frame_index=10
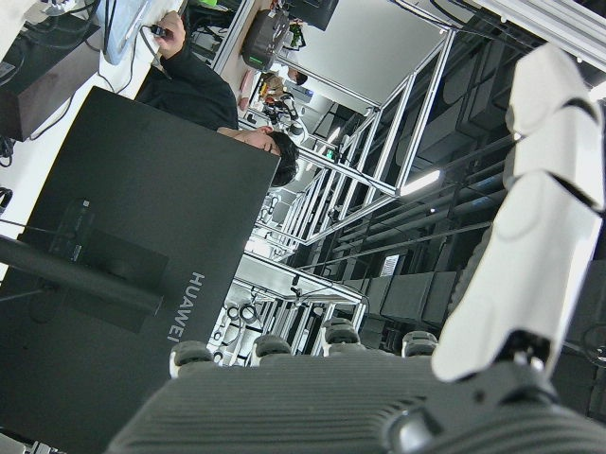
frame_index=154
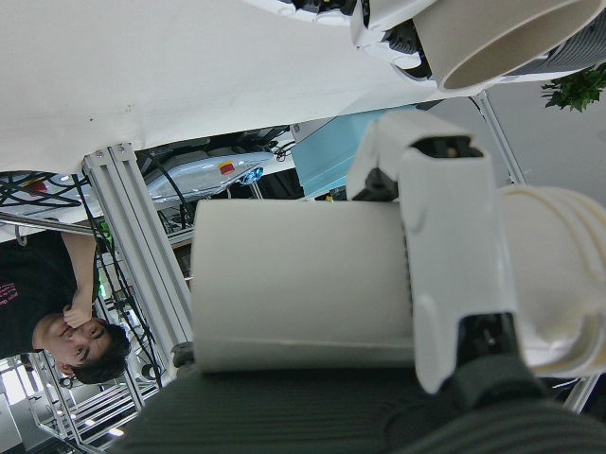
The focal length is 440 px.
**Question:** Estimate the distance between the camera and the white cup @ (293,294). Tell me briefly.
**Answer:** Around 101 millimetres.

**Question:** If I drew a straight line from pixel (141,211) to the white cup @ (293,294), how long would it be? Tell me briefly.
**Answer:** Somewhere around 545 millimetres.

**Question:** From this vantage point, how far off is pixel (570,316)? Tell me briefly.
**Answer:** 106 millimetres or so.

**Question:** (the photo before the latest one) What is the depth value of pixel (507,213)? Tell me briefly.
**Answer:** Pixel (507,213) sits about 87 millimetres away.

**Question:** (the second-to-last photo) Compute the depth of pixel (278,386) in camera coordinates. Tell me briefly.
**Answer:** Approximately 92 millimetres.

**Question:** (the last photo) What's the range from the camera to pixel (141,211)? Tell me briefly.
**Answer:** Maybe 599 millimetres.

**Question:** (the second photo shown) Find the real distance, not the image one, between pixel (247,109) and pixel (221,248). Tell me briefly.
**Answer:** ~608 millimetres

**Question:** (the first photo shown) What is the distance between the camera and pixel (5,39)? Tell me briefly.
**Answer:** 479 millimetres from the camera.

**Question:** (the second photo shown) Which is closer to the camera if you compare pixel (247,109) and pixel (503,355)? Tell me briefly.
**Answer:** The closer one is pixel (503,355).

